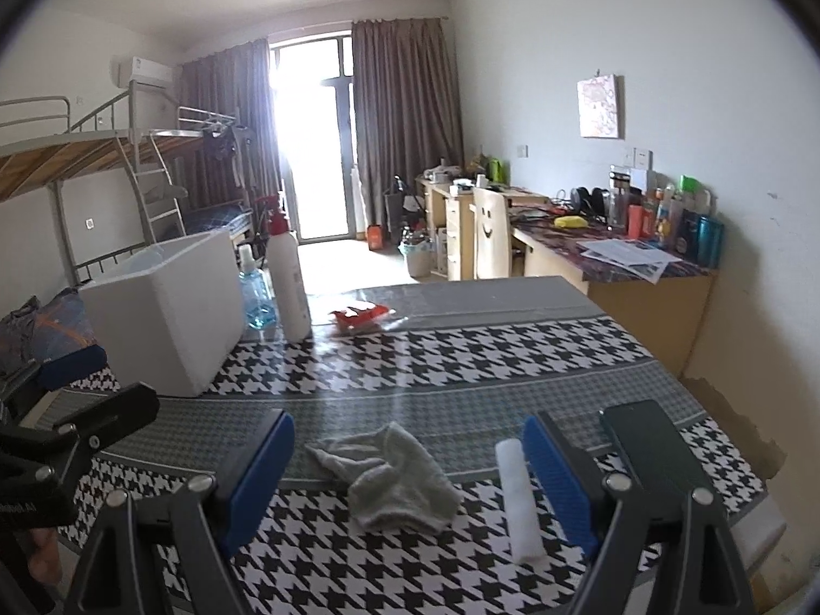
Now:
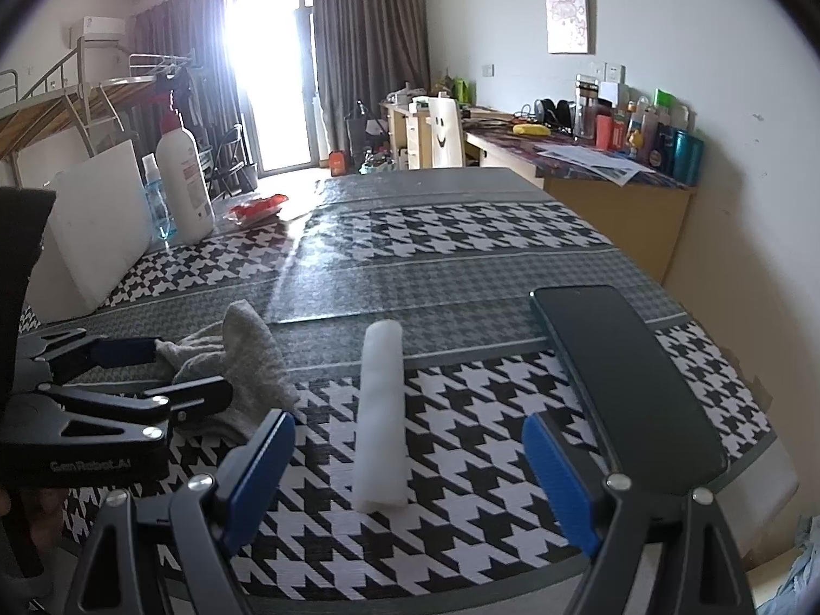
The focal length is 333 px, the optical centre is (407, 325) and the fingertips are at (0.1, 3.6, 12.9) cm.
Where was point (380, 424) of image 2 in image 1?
[523, 512]
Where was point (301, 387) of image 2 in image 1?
[457, 488]
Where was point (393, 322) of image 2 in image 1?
[515, 440]
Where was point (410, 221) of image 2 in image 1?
[498, 341]
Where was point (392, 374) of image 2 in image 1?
[523, 478]
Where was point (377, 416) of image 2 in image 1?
[520, 507]
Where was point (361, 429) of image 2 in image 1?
[510, 515]
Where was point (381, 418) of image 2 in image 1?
[523, 508]
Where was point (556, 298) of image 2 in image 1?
[617, 414]
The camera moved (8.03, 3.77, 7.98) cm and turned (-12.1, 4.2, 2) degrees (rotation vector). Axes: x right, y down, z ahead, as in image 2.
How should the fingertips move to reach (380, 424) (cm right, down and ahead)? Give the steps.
Same point in image 1: (523, 512)
Lens distortion: too large to triangulate
Estimated depth ~ 14.4 cm
Right of the camera = (x - centre x) * depth / focal length = (380 - 407) * 14.4 / 333 = -1.2 cm
Down from the camera = (y - centre y) * depth / focal length = (424 - 325) * 14.4 / 333 = 4.3 cm
Offset = (right, down, depth) - fingertips = (-1.2, 4.3, 14.4) - (0.1, 3.6, 12.9) = (-1.3, 0.7, 1.5) cm
Between the fingers? maybe
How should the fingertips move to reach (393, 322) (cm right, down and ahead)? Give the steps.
Same point in image 1: (515, 440)
Lens distortion: too large to triangulate
Estimated depth ~ 19.3 cm
Right of the camera = (x - centre x) * depth / focal length = (393 - 407) * 19.3 / 333 = -0.8 cm
Down from the camera = (y - centre y) * depth / focal length = (322 - 325) * 19.3 / 333 = -0.2 cm
Offset = (right, down, depth) - fingertips = (-0.8, -0.2, 19.3) - (0.1, 3.6, 12.9) = (-0.9, -3.8, 6.4) cm
Between the fingers? no
